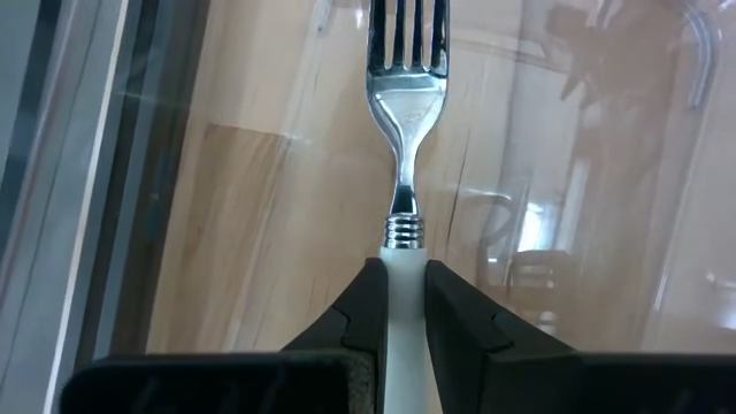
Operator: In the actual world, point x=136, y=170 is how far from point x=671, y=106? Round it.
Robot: Point x=136, y=170 and point x=671, y=106 are 19 centimetres apart.
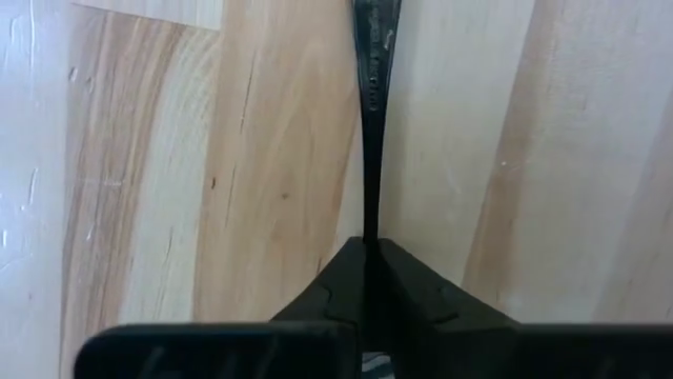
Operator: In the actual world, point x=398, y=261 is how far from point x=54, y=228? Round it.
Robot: Point x=398, y=261 and point x=54, y=228 are 10 centimetres apart.
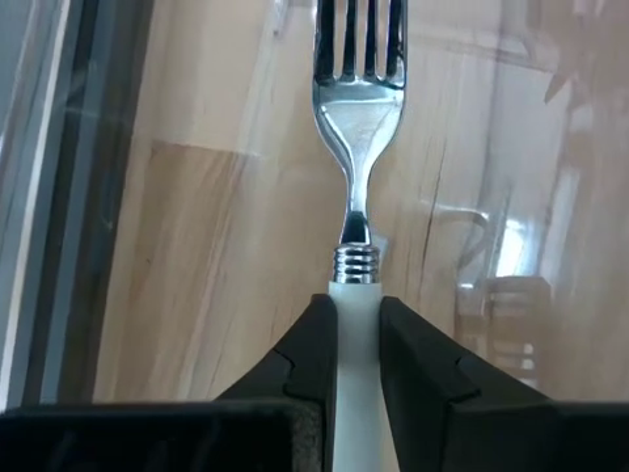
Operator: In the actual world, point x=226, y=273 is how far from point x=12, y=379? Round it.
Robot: Point x=226, y=273 and point x=12, y=379 are 8 centimetres apart.
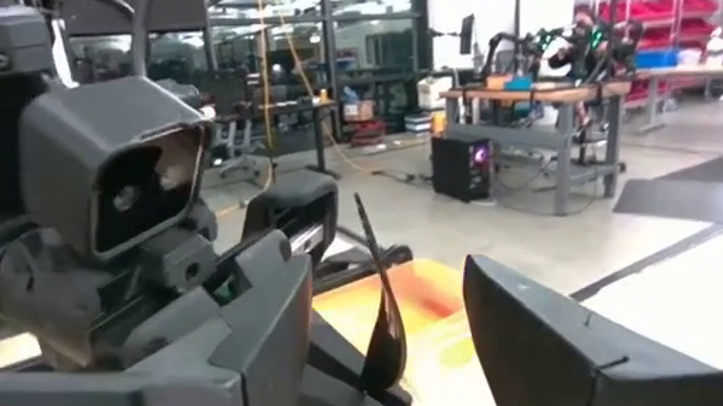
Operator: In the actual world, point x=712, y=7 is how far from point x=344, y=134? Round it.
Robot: Point x=712, y=7 and point x=344, y=134 are 434 centimetres apart.
